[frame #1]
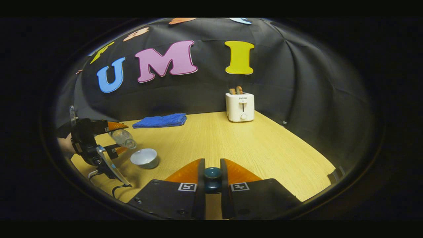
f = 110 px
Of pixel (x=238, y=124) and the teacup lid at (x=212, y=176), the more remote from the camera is pixel (x=238, y=124).
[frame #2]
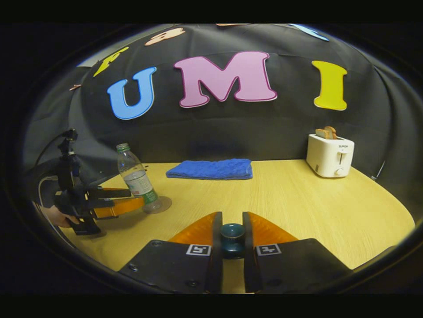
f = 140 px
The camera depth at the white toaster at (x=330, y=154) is 34 cm.
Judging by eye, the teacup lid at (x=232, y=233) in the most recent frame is 10 cm from the camera.
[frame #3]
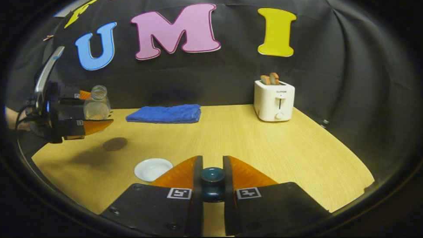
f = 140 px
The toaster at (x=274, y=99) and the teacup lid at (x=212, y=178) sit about 43 cm from each other.
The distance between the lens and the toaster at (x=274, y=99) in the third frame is 45 cm.
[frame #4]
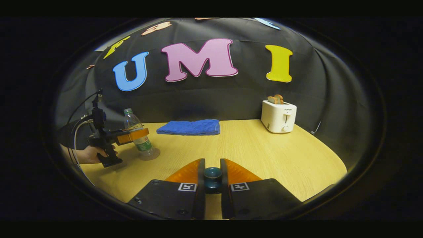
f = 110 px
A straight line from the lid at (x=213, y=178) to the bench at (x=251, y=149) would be 31 cm long.
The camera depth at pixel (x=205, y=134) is 50 cm.
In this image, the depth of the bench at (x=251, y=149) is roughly 36 cm.
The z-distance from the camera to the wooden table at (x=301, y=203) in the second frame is 29 cm.
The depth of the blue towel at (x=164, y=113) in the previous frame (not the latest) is 60 cm.
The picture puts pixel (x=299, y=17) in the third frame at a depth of 36 cm.
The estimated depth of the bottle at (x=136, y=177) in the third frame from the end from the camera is 30 cm.
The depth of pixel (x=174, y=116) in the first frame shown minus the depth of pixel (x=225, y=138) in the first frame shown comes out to 24 cm.
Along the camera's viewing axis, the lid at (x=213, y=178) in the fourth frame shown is 9 cm out.
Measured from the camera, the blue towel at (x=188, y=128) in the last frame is 55 cm away.
